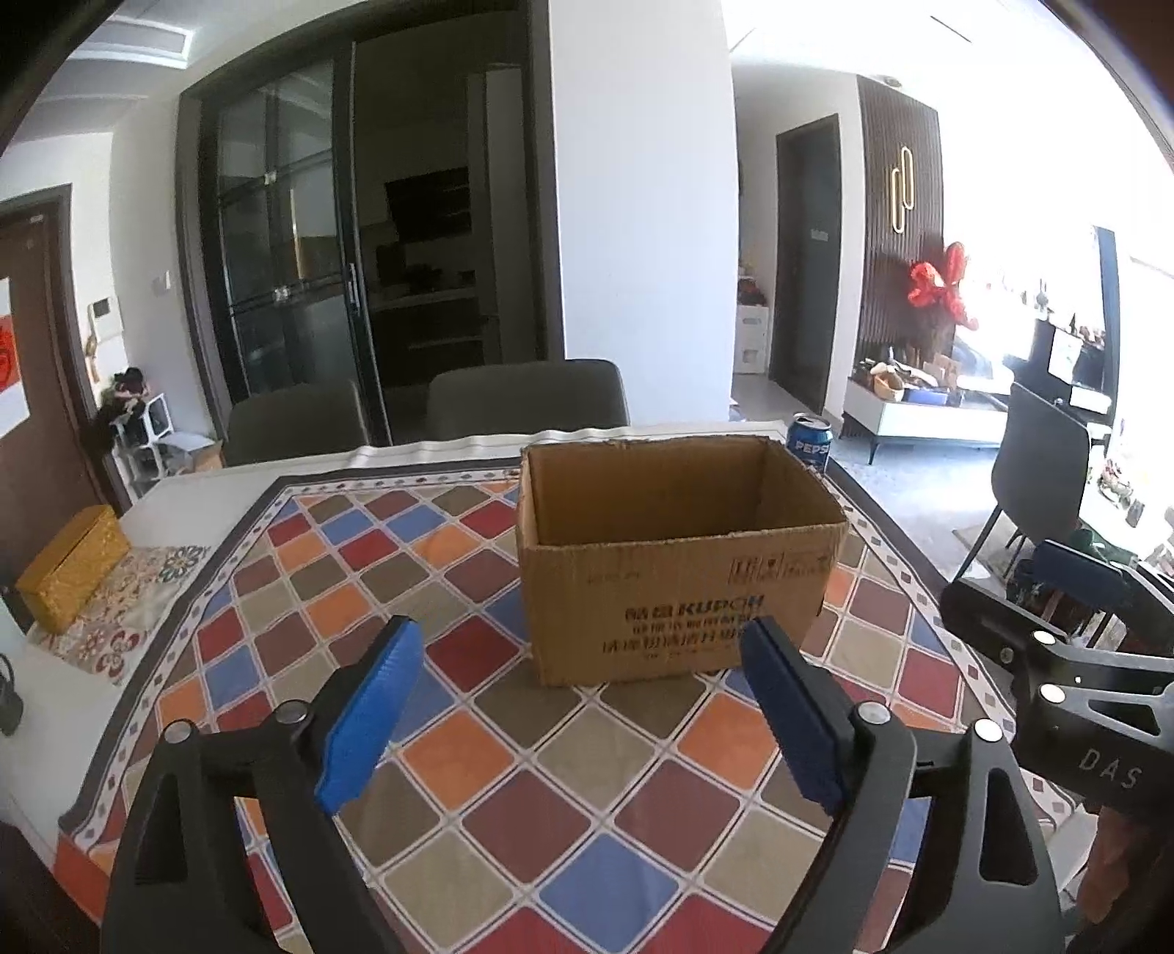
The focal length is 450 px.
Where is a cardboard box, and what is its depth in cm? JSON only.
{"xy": [679, 558], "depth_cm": 27.6}
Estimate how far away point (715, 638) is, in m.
0.324
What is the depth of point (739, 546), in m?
0.274
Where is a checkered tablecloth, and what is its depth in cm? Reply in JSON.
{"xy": [454, 740], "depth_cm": 30.5}
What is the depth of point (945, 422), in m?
1.982
